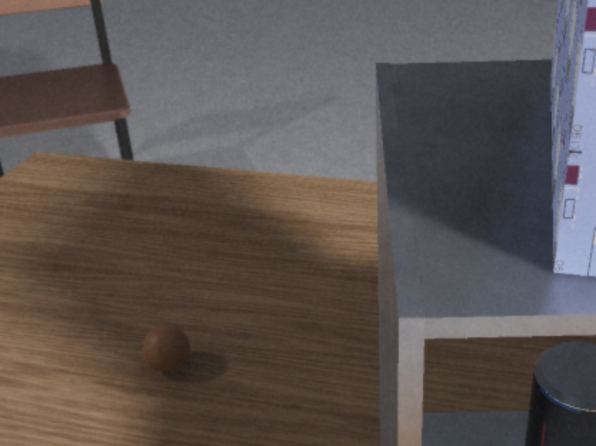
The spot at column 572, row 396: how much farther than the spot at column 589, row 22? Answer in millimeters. 245 millimeters.
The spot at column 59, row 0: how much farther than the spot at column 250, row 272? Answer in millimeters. 1376 millimeters.
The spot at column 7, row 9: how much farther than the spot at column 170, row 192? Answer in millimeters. 1172 millimeters.
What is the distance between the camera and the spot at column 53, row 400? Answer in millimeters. 696 millimeters.
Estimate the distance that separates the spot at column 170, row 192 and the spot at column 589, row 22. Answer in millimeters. 845 millimeters.
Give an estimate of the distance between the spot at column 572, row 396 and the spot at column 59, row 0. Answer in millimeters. 2092 millimeters.
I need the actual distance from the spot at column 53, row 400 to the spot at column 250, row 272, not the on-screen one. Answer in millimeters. 250 millimeters.
